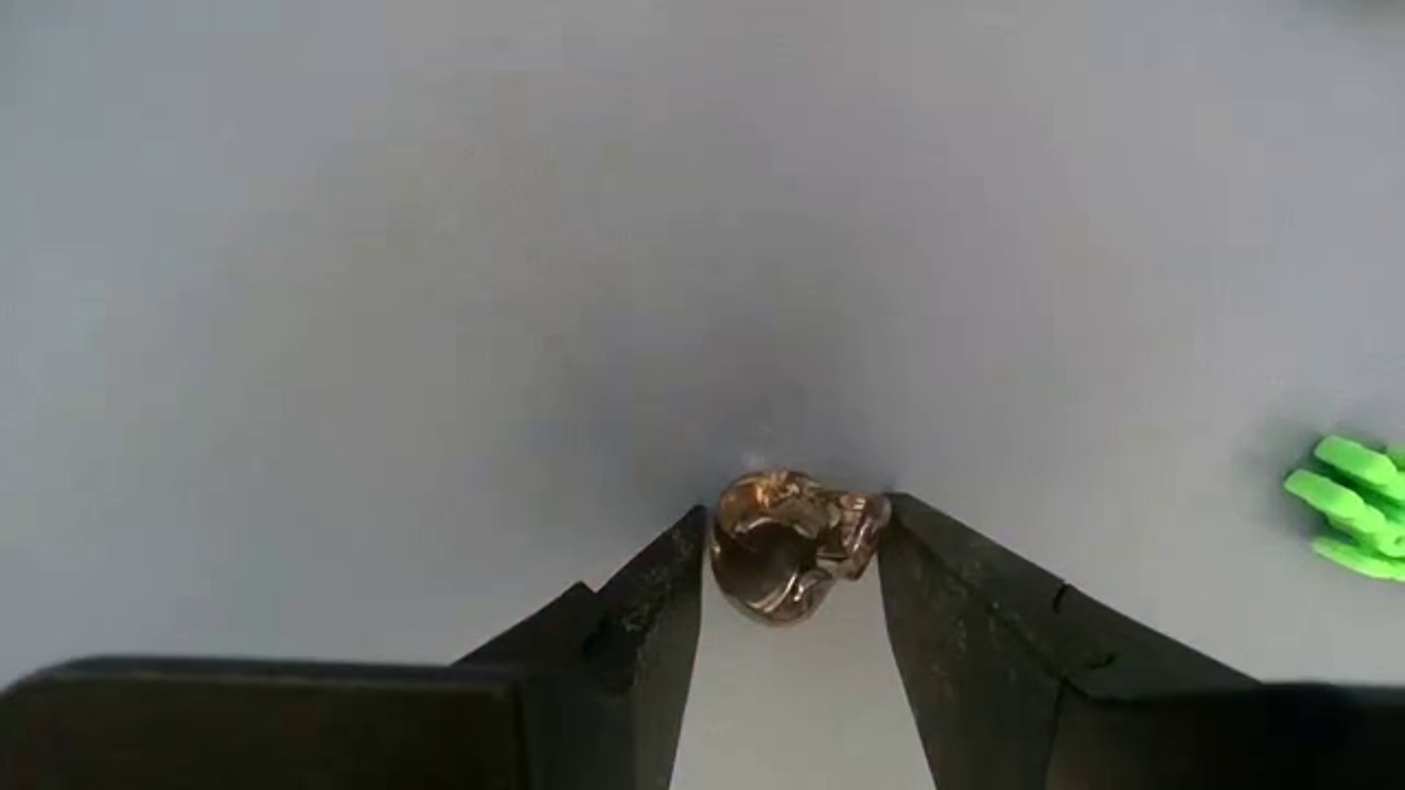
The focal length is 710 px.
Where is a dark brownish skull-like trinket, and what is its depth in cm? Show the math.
Pixel: (793, 545)
Edge pixels: (773, 624), (811, 478)
Apparent span = sqrt((811 - 773)^2 + (624 - 478)^2) = 151 px
Actual span: about 2.3 cm
Depth = focal length * actual span / apparent span = 710 * 2.3 / 151 = 10.8 cm
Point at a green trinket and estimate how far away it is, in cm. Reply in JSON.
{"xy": [1351, 505], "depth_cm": 10.5}
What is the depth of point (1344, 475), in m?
0.108
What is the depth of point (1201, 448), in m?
0.105
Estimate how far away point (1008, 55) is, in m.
0.088
